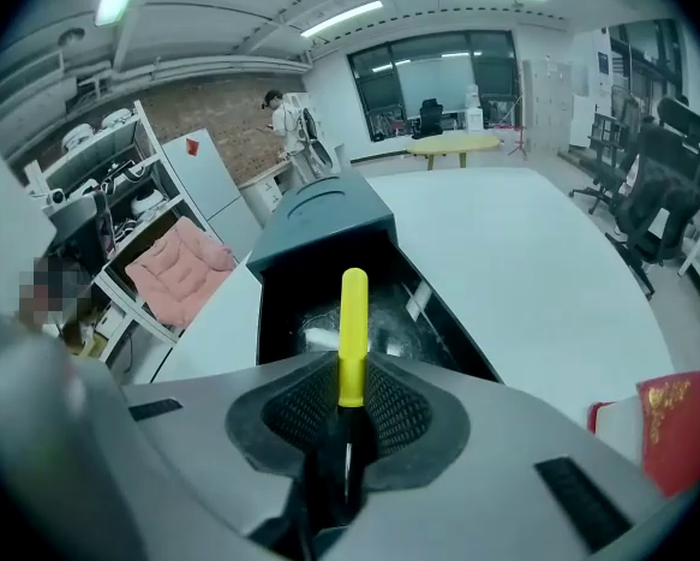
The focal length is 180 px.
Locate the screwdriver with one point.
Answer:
(352, 322)

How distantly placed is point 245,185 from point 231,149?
0.787 m

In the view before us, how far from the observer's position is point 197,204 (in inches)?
54.51

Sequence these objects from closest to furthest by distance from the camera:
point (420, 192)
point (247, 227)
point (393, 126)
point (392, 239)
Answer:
1. point (392, 239)
2. point (420, 192)
3. point (247, 227)
4. point (393, 126)

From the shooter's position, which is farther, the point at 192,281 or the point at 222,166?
the point at 222,166

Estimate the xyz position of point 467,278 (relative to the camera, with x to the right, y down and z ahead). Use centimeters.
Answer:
(13.3, -0.1, 18.5)

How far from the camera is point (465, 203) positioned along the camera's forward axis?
28.0 centimetres

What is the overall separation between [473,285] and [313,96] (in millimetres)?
5381

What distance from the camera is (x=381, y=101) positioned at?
297.0cm

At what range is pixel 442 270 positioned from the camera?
203mm

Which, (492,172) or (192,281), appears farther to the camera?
(192,281)

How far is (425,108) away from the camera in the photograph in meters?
2.511

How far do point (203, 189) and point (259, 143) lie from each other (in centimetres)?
184.8

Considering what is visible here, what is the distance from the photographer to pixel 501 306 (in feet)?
0.491

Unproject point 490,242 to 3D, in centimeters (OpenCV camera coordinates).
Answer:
(18.9, -4.9, 20.6)

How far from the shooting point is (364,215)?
0.569 feet

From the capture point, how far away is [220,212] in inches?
64.33

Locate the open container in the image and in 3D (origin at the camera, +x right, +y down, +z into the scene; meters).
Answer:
(325, 218), at (-0.027, -0.070, 0.195)

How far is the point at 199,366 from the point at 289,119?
8.611 ft
